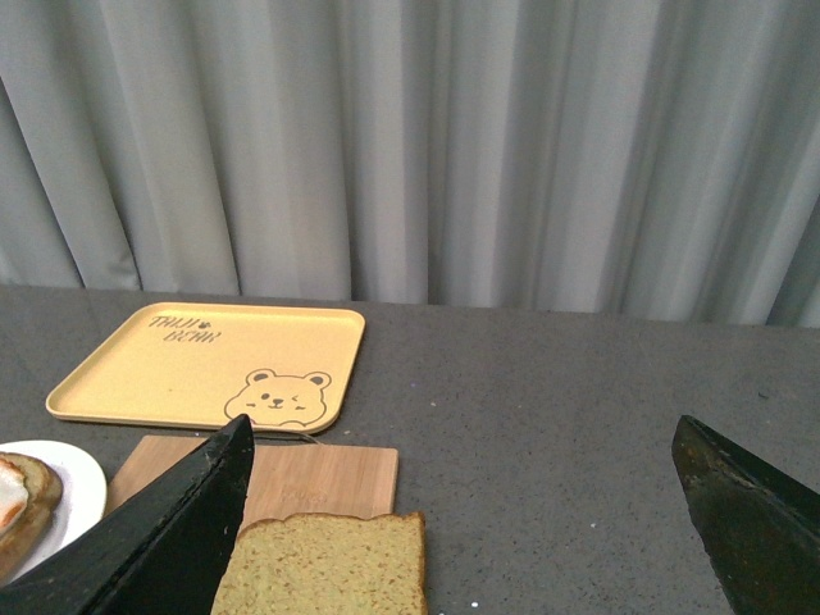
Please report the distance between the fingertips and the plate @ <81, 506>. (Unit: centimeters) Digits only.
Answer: 41.9
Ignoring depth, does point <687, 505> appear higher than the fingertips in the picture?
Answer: no
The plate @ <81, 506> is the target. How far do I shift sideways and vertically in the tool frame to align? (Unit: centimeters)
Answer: 26.7 to the left, then 26.0 down
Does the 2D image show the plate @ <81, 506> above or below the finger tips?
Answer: below
